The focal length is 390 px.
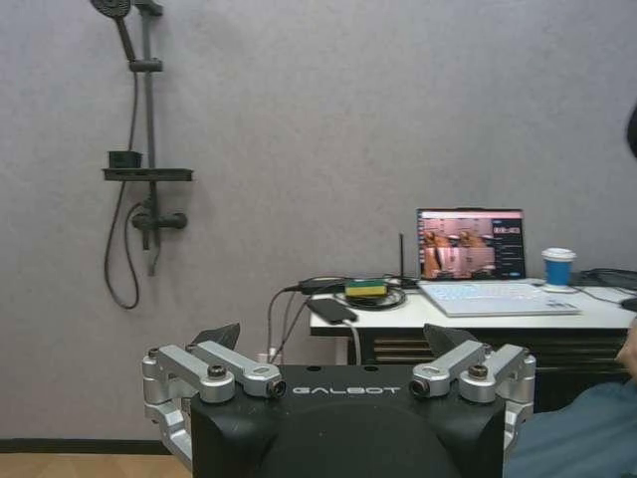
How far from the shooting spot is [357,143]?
1376mm

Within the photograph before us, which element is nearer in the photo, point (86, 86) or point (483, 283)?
point (483, 283)

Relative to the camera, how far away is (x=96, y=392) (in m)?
1.532

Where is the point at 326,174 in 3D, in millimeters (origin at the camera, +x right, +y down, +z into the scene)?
(45, -238, 1394)

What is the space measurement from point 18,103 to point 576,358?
6.238 feet

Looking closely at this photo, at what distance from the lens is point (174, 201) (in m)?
1.419

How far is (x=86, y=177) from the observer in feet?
4.638

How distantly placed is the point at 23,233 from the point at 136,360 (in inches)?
25.21

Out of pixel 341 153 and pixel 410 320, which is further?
pixel 341 153

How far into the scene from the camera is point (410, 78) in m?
1.341

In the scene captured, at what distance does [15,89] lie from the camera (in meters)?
1.377

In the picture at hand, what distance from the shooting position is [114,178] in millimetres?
1282

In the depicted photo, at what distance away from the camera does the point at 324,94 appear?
1355mm

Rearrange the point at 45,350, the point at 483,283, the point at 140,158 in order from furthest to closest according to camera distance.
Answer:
the point at 45,350 → the point at 140,158 → the point at 483,283

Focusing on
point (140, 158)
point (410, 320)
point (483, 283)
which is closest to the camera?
point (410, 320)

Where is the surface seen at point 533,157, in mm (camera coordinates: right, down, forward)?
(776, -295, 1367)

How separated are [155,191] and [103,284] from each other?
0.432 meters

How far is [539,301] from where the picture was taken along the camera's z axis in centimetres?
105.9

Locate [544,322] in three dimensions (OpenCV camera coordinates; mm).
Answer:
(559, 196, 937)

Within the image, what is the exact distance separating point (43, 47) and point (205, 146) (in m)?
0.660

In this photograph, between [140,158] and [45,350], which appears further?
[45,350]

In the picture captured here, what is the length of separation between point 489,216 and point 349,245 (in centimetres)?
47.7

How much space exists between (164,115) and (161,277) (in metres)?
0.592
